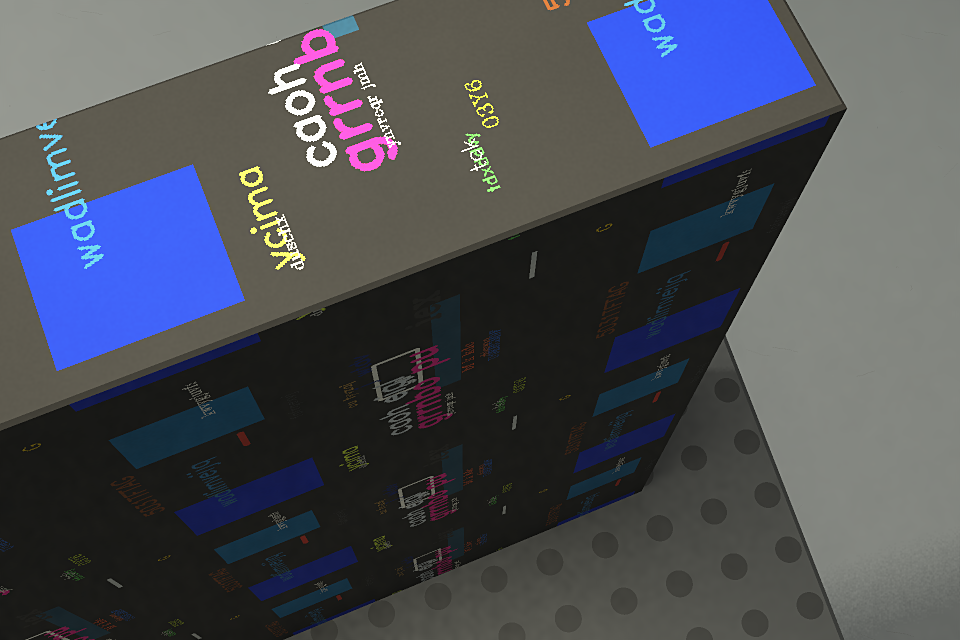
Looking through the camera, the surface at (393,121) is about 9.0 inches away.
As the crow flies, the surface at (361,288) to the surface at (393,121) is 1.2 inches.
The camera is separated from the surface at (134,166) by 8.9 inches.
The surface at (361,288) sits 8.6 inches from the camera.
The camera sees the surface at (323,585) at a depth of 16.8 inches.
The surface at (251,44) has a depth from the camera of 54.9 inches.
